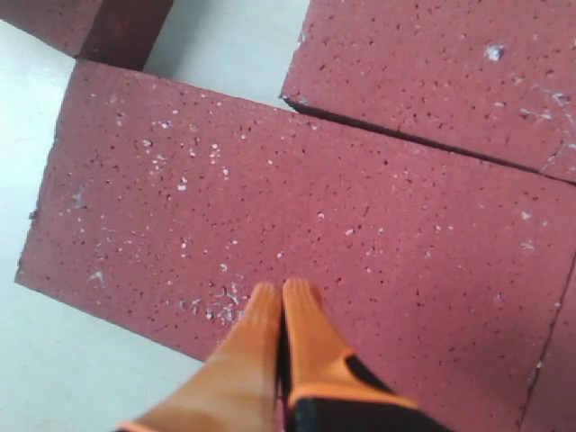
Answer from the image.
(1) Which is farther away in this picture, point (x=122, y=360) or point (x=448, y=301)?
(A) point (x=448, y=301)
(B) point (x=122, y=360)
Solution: B
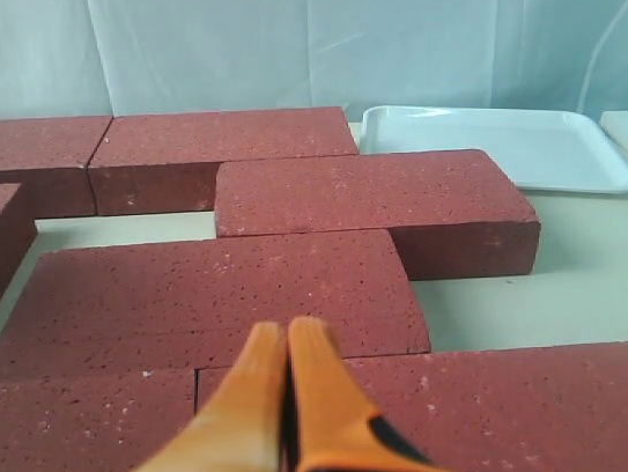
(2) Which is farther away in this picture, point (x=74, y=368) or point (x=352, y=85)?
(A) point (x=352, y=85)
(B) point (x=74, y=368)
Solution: A
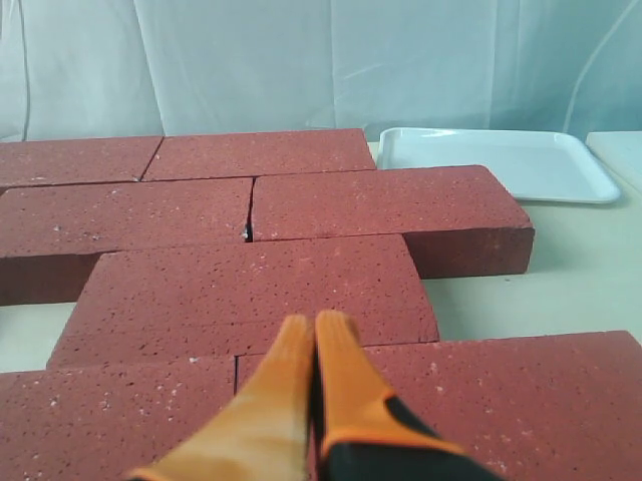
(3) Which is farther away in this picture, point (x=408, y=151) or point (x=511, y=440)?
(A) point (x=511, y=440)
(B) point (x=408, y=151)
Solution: B
